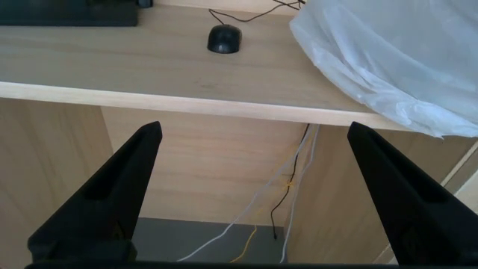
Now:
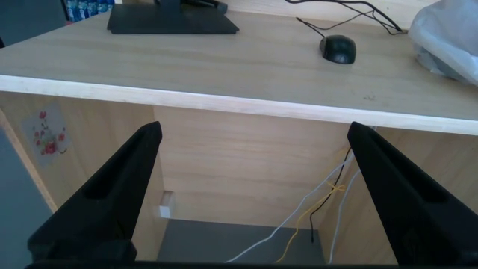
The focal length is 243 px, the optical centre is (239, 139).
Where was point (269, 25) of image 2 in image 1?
[185, 17]
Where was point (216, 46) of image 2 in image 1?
[96, 38]
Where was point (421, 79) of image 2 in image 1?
[293, 68]
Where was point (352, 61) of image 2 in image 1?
[236, 50]
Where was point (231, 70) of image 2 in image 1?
[83, 60]
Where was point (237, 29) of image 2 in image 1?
[137, 21]
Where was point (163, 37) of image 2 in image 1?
[48, 29]
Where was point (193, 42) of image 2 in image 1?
[76, 33]
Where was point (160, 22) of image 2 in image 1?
[55, 14]
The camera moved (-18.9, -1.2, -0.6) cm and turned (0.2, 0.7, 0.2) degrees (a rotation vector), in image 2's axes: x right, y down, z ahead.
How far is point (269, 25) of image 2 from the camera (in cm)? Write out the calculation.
Same point in image 1: (185, 17)
Lens distortion: small
With the camera's turn undone = (185, 17) rotated by (-0.2, -0.7, -0.2) degrees = (182, 18)
Shift in x = 182 - 269 = -87 px
Pixels from centre = 182 - 239 = -57 px
Depth = (focal length * move right - pixels from centre * move ahead) / shift = (243 * (-18.9) - (-57) * (-0.6)) / (-87) = (-4592.7 - 34.2) / (-87) = -4626.9 / (-87) = 53.2 cm
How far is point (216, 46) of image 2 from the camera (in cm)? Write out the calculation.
Same point in image 1: (96, 38)
Lens distortion: small
With the camera's turn undone = (96, 38) rotated by (-0.2, -0.7, -0.2) degrees = (92, 39)
Shift in x = 92 - 216 = -124 px
Pixels from centre = 92 - 239 = -147 px
Depth = (focal length * move right - pixels from centre * move ahead) / shift = (243 * (-18.9) - (-147) * (-0.6)) / (-124) = (-4592.7 - 88.2) / (-124) = -4680.9 / (-124) = 37.7 cm
